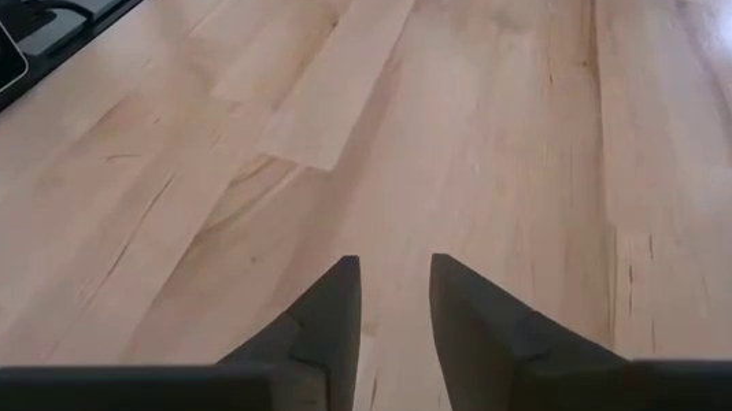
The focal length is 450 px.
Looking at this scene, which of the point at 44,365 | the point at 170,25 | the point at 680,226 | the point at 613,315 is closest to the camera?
the point at 44,365

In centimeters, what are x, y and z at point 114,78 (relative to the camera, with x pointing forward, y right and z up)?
(27.1, -15.6, 7.9)

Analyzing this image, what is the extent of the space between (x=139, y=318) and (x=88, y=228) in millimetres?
57

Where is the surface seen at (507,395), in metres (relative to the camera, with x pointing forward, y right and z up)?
(0.066, 0.021, -0.028)

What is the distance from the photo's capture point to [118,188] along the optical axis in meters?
0.22

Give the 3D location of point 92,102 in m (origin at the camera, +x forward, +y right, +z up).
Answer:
(0.257, -0.161, 0.061)

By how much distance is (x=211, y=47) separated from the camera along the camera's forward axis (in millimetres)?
297

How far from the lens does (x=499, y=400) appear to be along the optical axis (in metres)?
0.07

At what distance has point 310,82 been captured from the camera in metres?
0.28

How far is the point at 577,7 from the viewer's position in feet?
1.16

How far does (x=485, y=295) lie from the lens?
3.26 inches

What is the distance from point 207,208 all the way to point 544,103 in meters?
0.21

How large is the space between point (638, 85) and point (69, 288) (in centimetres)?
34.2

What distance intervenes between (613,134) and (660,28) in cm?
14.6

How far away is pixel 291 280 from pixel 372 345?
0.147 feet

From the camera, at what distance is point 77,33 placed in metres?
0.29

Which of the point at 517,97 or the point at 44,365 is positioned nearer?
the point at 44,365

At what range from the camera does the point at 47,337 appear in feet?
0.57

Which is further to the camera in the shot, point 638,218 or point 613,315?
point 638,218

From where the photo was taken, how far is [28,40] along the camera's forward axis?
0.27 meters

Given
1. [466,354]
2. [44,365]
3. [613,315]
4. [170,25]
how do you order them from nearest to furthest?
[466,354] → [44,365] → [613,315] → [170,25]

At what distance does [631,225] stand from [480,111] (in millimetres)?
102

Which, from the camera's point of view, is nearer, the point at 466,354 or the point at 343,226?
the point at 466,354
